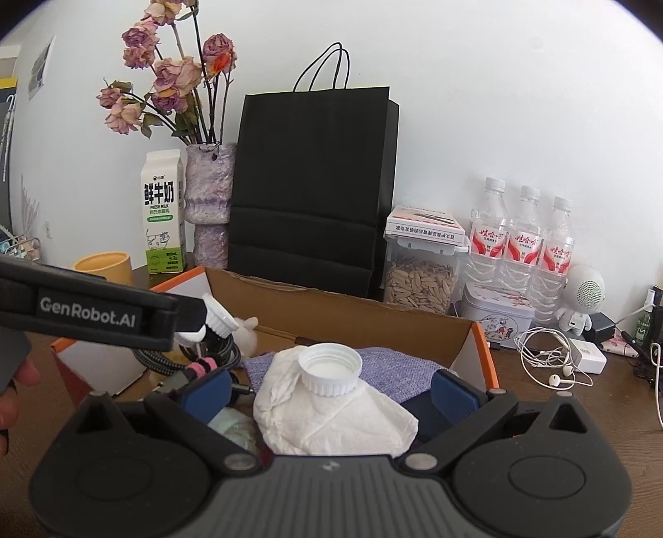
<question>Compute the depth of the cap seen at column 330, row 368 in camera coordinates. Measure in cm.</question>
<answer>18.8</answer>
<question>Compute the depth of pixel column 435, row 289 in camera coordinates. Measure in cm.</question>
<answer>40.9</answer>
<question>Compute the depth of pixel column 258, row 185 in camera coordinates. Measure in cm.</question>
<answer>46.0</answer>
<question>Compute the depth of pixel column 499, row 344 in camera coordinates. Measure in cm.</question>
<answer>37.9</answer>
